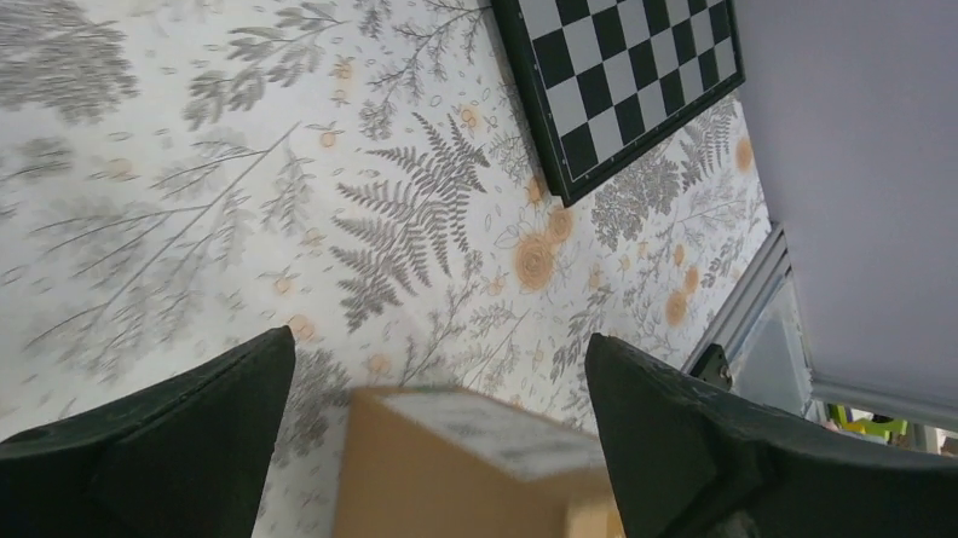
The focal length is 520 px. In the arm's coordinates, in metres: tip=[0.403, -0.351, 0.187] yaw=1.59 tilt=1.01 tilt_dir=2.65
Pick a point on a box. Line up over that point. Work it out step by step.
Box: at (475, 489)
Going straight down, the gripper lands at: (255, 306)
Offset right in the image ≈ 0.050 m
Offset up in the image ≈ -0.071 m
Image right, in the arm's axes = (cos(yaw), sin(yaw)) = (cos(1.59), sin(1.59)) = (-0.019, 1.000)
Image up, in the arm's axes = (-sin(yaw), cos(yaw)) = (-1.000, -0.019)
Move = offset right · image right + offset up · image up = 0.050 · (-0.019, 1.000) + (-0.071) · (-1.000, -0.019) = (0.070, 0.051) m
Goal = tip + move = (0.403, -0.351) + (0.070, 0.051) = (0.473, -0.300) m
Distance to move = √(0.070² + 0.051²) = 0.087 m
Lined up already (within 0.02 m)? 0.087 ≥ 0.02, so no
